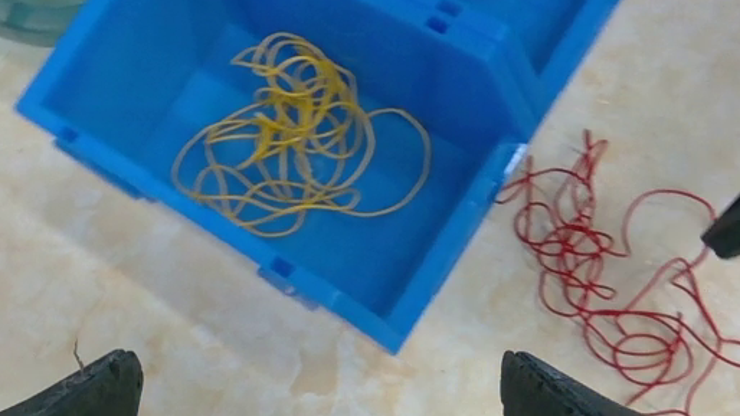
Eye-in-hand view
1. How far must the arm move sideways so the gripper is aligned with the blue bin @ (140,81)? I need it in millimeters.
I'd say 112 mm to the left.
2. If the end effector travels 130 mm straight along where it's pointed, does it stop short of the blue bin @ (140,81)? True or false?
true
